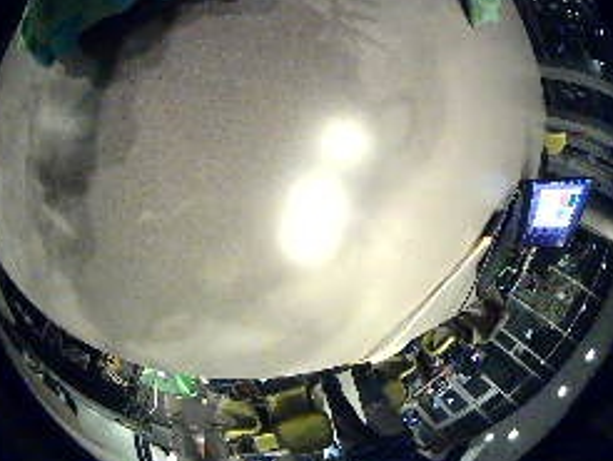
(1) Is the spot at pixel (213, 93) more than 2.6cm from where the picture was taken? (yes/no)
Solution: Yes
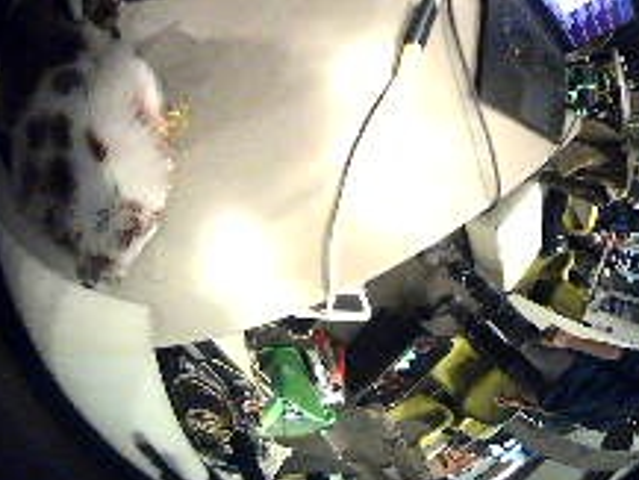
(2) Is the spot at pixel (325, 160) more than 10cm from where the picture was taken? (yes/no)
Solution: Yes
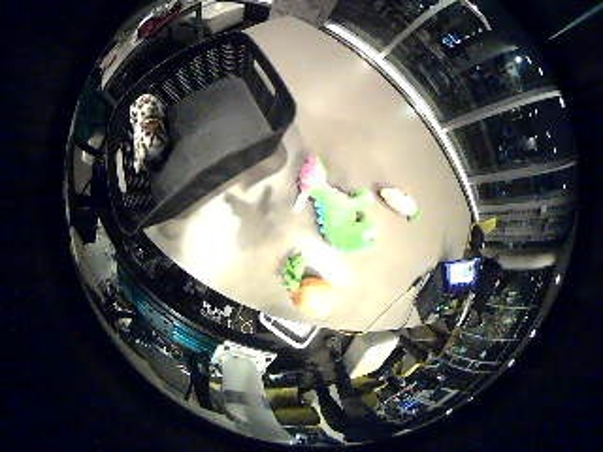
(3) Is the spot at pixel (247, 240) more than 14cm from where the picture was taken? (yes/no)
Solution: Yes
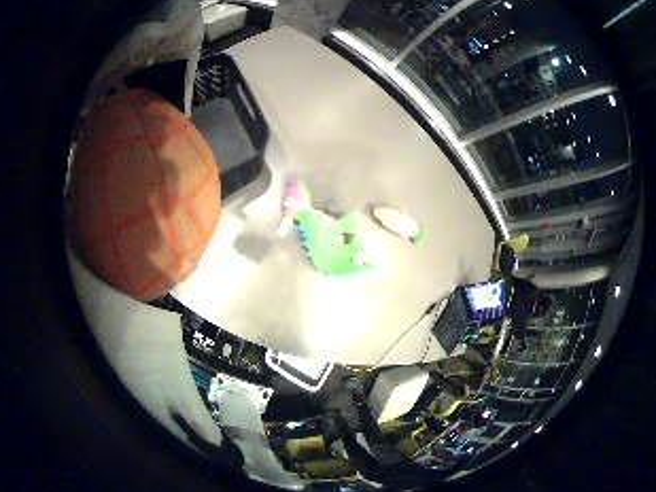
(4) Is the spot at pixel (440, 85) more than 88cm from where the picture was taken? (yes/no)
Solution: Yes
